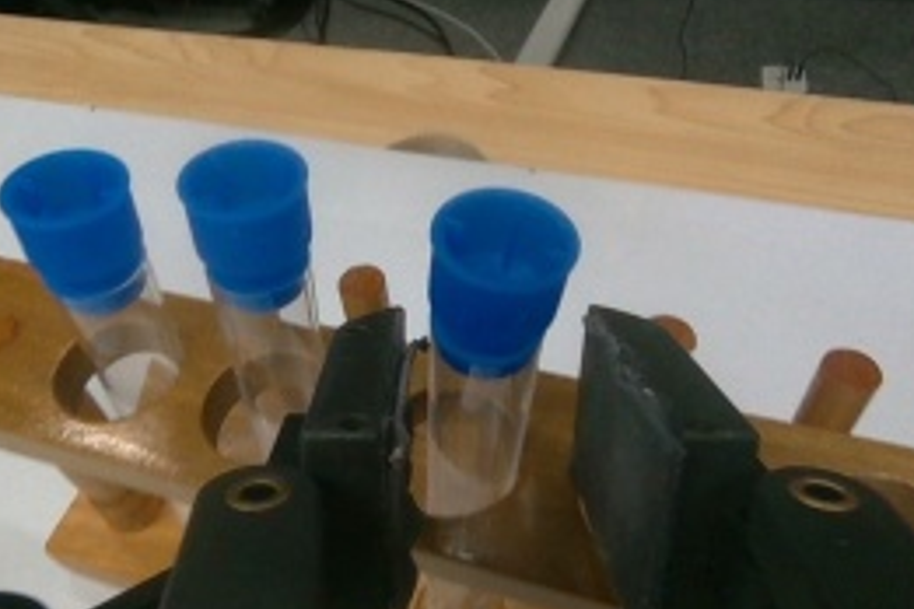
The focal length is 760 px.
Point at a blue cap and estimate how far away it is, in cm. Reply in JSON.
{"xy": [506, 239], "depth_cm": 7.6}
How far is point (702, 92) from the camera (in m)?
0.338
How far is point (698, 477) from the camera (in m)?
0.069
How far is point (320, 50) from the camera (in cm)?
39.2
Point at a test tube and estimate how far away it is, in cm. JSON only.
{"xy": [243, 183], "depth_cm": 9.6}
